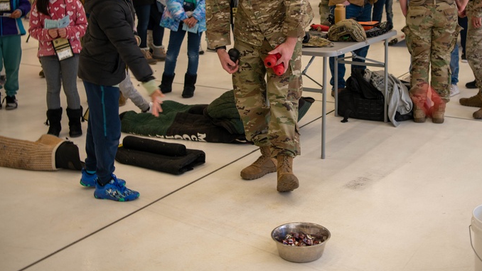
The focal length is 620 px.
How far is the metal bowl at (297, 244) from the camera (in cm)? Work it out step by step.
Edge pixels: (270, 235), (330, 235)
Actual size ≈ 31.7 cm
Size in pixels = 330 - 270 = 60 px
Distance = focal length · actual size / size in pixels = 620 · 31.7 / 60 = 327.6 cm
